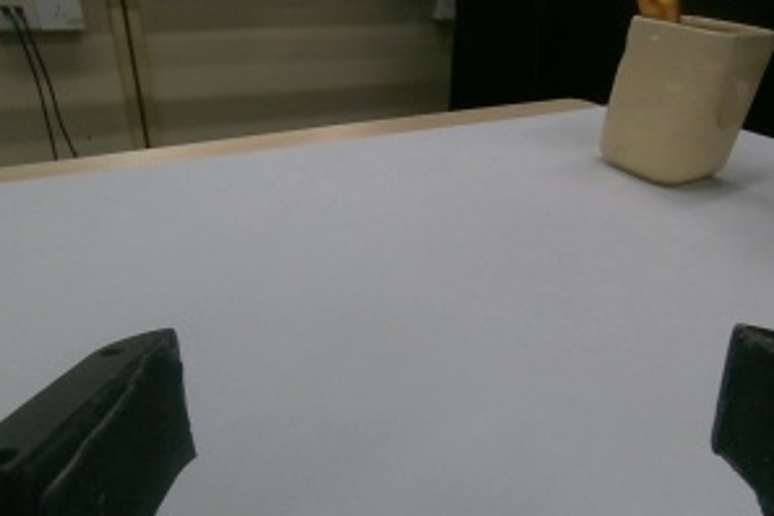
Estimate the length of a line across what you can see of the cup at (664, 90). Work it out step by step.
Real size ≈ 10.0 cm
Opposite edges: (616, 75), (745, 116)
Apparent size = √((745 − 616)² + (116 − 75)²) = 135 px
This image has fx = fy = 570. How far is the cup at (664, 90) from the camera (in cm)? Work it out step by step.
Distance = focal length × real size / apparent size = 570 × 10.0 / 135 = 42.2 cm
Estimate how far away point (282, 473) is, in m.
0.19
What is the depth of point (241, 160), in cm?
41.6
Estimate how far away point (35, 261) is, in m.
0.28
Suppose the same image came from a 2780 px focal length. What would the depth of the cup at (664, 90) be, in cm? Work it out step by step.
Distance = focal length × real size / apparent size = 2780 × 10.0 / 135 = 205.9 cm
